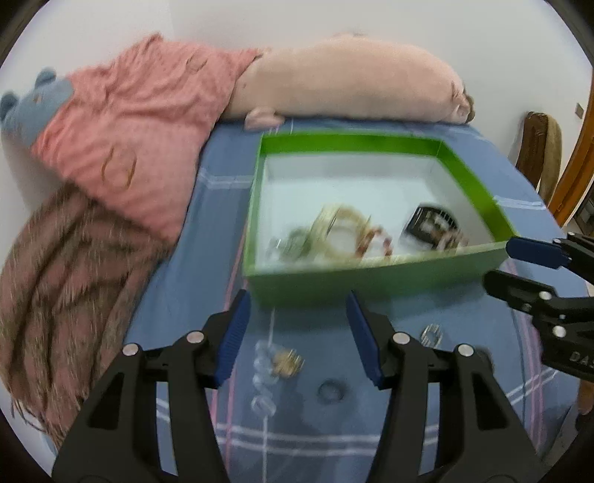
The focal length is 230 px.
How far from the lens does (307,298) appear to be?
0.613 ft

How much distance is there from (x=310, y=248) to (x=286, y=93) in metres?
0.368

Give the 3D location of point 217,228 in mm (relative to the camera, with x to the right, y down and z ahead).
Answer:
(-99, -11, 274)

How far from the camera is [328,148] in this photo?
0.969 feet

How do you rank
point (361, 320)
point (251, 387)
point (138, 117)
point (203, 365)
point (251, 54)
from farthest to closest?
point (251, 54), point (138, 117), point (251, 387), point (361, 320), point (203, 365)

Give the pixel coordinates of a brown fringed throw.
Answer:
(56, 282)

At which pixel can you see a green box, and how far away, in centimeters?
[371, 282], 17.3 centimeters

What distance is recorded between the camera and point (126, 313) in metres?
0.184

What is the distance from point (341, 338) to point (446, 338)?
0.360 feet

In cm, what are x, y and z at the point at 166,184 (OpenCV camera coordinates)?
(-16.0, -6.4, 24.2)

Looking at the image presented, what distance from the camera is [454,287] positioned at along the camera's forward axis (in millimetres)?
207

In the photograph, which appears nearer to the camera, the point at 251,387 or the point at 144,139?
the point at 251,387

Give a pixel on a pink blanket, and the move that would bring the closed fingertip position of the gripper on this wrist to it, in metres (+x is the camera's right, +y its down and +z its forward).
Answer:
[141, 123], offset (-0.233, -0.205, 0.121)

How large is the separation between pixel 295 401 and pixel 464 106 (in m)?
0.660

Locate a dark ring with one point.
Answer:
(330, 390)

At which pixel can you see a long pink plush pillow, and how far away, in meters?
[345,82], 0.396 meters

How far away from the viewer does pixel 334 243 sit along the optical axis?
253 mm

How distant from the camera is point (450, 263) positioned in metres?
0.163

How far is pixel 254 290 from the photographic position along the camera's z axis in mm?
171

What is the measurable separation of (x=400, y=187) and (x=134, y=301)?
1.256 ft

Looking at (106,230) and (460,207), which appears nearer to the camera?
(106,230)

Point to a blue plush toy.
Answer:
[33, 104]

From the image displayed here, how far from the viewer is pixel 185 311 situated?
0.666ft
